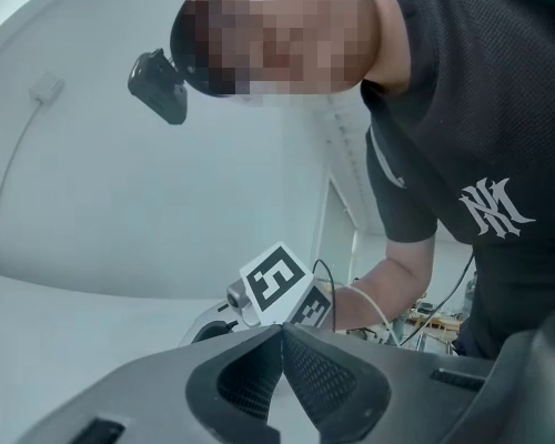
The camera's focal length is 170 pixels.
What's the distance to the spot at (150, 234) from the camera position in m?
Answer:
0.50 metres
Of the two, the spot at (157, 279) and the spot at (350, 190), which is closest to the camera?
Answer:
the spot at (157, 279)
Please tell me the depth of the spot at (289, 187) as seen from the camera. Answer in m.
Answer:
1.29 metres
